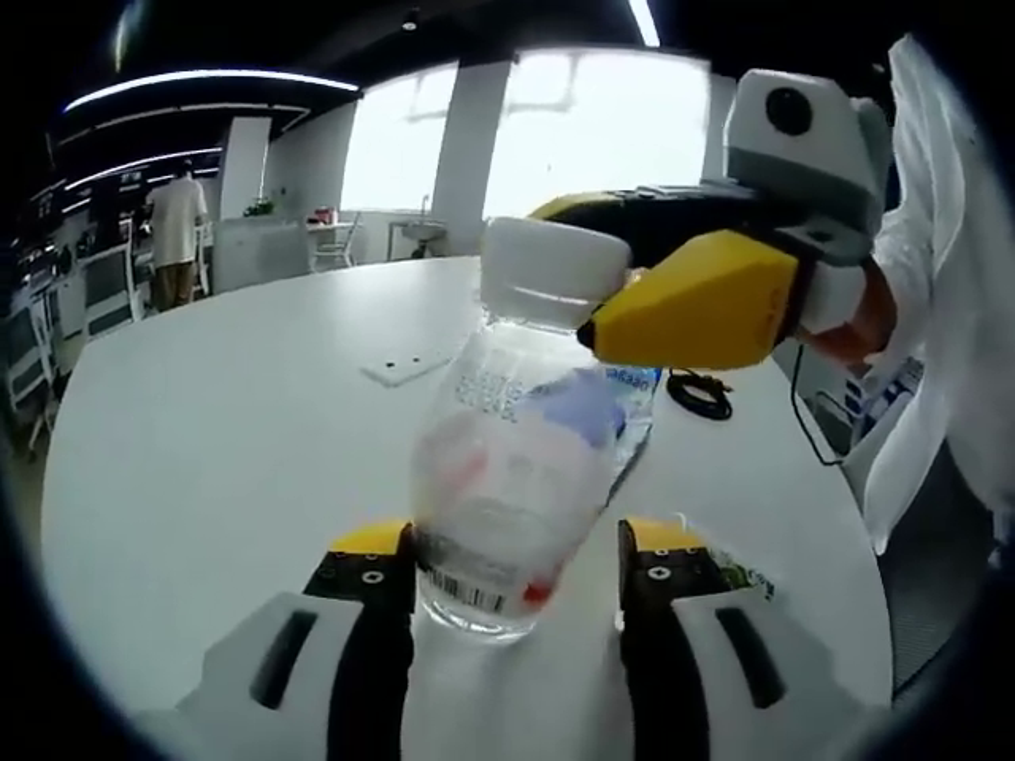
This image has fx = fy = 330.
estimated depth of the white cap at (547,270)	2.3 inches
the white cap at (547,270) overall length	1.1 inches
